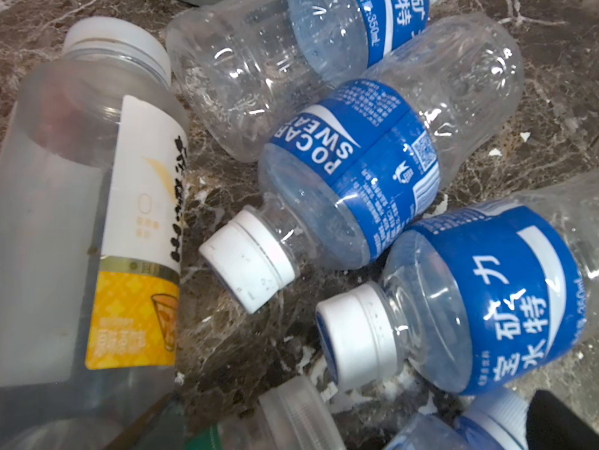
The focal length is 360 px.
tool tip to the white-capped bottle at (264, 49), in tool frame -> left by 3.3 centimeters, then up by 7.4 centimeters, then forward by 9.5 centimeters
